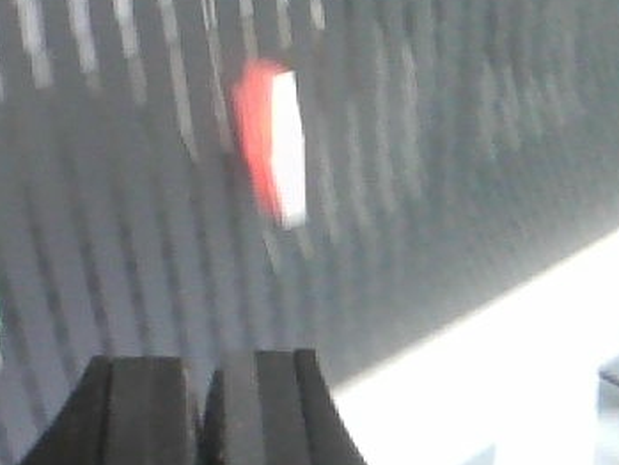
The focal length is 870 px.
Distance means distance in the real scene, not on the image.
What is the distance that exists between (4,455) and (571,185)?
0.324 meters

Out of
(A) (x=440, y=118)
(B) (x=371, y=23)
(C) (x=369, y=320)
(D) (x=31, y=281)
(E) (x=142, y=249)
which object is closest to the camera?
(D) (x=31, y=281)

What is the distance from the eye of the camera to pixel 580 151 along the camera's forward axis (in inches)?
18.99

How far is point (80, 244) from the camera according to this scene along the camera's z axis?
0.302 m

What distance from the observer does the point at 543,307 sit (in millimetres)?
503

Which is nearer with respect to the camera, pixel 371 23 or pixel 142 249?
pixel 142 249

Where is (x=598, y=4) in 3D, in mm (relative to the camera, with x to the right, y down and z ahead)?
(137, -109, 437)

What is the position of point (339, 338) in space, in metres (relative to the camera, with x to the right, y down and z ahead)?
(0.014, 0.050, 0.422)

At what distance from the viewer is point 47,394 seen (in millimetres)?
323

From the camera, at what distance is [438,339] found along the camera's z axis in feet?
1.557

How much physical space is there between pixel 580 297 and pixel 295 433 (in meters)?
0.445

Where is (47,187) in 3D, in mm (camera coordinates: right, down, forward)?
(-87, -15, 283)

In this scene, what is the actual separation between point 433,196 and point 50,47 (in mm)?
211

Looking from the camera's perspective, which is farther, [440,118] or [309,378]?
[440,118]

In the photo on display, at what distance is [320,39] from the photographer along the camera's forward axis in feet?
1.095

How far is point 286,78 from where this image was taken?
314 millimetres

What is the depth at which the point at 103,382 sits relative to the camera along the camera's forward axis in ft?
0.335

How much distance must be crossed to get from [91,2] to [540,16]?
0.743 feet

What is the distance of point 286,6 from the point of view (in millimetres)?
316

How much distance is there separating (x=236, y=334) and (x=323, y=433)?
0.282 meters

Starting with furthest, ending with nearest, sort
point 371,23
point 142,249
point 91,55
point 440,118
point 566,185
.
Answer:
point 566,185, point 440,118, point 371,23, point 142,249, point 91,55

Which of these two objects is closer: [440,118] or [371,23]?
[371,23]

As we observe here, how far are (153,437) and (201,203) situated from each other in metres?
0.241
